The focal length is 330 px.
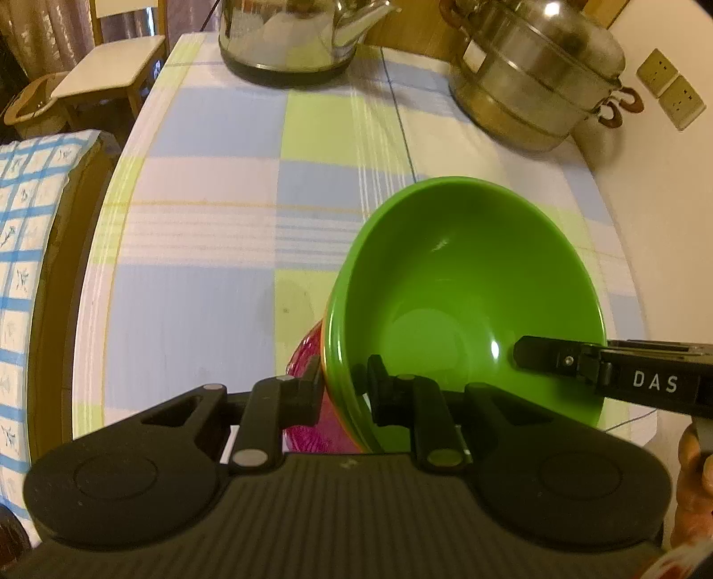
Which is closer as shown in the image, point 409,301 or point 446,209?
point 446,209

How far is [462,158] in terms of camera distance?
0.455 metres

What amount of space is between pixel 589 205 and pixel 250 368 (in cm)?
63.9

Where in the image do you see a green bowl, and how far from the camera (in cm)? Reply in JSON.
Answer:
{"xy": [463, 285], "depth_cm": 18.6}

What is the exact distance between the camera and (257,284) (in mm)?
318

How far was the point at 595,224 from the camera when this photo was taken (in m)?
0.489

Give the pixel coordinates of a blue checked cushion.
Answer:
[31, 267]

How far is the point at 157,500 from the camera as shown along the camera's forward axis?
0.042 metres

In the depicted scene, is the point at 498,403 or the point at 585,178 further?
the point at 585,178

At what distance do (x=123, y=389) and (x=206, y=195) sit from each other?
225mm

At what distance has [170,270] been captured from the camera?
0.300 metres

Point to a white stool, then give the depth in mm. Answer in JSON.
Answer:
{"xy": [111, 67], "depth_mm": 815}

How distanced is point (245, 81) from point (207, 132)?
0.123 m

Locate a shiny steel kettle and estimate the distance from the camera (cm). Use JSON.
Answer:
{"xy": [290, 35], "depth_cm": 34.7}

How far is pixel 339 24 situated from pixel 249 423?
1.518ft

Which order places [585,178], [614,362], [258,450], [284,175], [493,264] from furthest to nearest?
[585,178] > [284,175] > [493,264] > [614,362] > [258,450]

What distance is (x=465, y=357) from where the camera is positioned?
0.187m

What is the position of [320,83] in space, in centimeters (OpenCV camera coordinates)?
(-4.5, -31.1, 45.1)

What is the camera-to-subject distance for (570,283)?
0.152 m

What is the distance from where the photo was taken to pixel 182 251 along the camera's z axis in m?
0.311

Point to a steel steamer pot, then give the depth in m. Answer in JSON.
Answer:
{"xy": [539, 75], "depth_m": 0.350}

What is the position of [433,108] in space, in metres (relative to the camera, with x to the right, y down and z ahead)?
(0.142, -0.293, 0.489)
